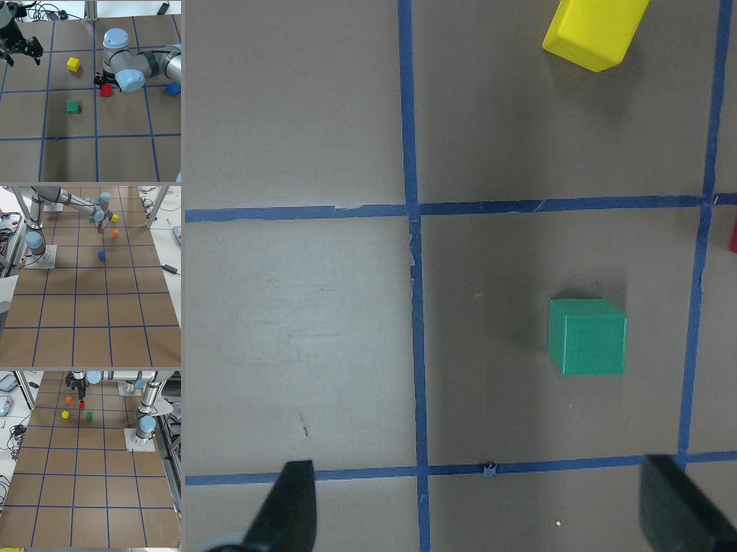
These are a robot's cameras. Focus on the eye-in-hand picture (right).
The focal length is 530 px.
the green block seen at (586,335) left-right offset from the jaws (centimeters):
right 11
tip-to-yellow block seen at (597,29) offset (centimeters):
right 10 / up 20 / forward 23
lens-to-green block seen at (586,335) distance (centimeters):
41
